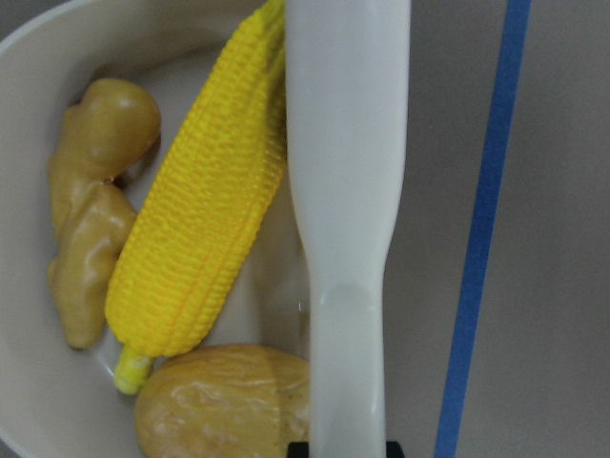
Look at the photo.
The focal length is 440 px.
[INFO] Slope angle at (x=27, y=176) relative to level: 73 deg
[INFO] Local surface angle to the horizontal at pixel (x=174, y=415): 15 deg
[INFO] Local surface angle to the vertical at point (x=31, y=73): 14 deg
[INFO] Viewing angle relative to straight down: 10 deg
